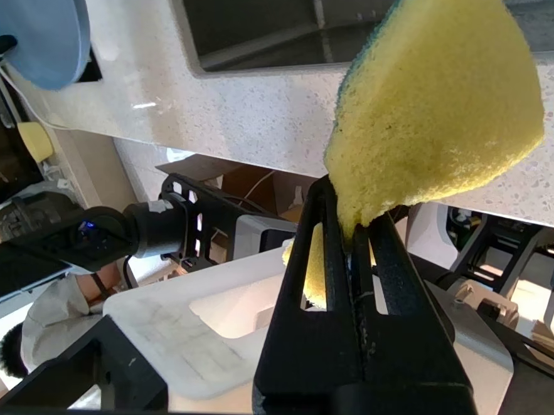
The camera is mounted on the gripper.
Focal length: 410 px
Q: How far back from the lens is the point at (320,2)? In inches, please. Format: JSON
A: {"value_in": 21.9}
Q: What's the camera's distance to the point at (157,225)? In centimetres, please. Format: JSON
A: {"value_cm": 62.7}
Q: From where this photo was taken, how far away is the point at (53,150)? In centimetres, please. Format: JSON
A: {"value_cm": 125.1}
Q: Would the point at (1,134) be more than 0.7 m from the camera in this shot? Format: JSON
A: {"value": true}
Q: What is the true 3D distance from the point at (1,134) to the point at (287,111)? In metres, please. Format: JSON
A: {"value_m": 1.241}
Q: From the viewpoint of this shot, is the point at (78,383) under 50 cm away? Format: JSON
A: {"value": true}
